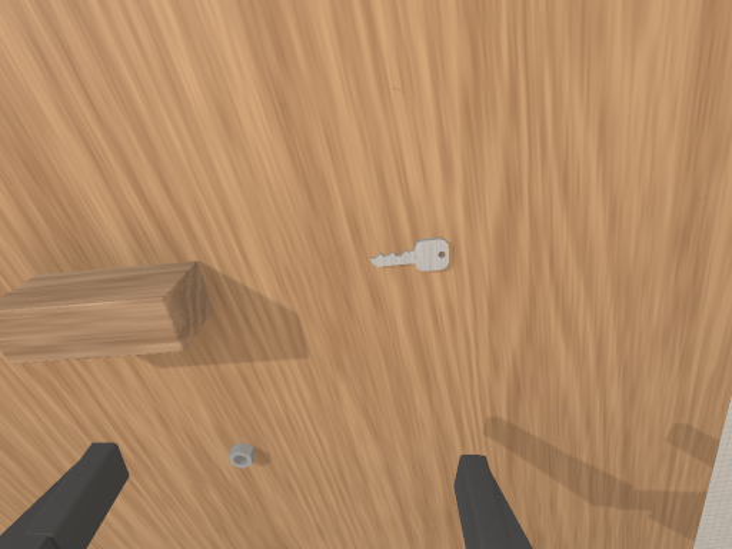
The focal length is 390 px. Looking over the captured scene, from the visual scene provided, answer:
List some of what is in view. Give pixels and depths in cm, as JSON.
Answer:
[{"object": "nut", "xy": [242, 455], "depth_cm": 28.8}, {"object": "key", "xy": [419, 256], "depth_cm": 21.7}, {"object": "block", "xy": [103, 313], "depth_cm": 19.2}]

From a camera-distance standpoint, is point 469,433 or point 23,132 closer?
point 23,132

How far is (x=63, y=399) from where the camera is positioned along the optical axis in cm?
27.7

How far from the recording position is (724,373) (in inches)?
9.98

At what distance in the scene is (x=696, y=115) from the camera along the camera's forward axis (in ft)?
0.60

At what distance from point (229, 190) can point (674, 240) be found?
0.24 metres

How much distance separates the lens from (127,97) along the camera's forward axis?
185 mm

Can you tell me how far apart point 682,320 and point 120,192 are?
1.072 feet

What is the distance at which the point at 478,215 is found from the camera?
0.683 ft

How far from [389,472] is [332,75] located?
0.28 metres

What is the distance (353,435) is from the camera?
0.29 meters

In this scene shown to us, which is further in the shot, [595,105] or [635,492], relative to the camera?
[635,492]

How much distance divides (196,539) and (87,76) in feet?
1.22

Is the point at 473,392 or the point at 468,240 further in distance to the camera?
the point at 473,392

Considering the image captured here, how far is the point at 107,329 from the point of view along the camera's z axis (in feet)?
0.64

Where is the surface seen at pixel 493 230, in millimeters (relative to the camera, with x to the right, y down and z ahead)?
(69, -23, 212)

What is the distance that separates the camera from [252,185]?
20.3cm

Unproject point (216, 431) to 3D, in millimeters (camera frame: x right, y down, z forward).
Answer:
(-109, 115, 289)
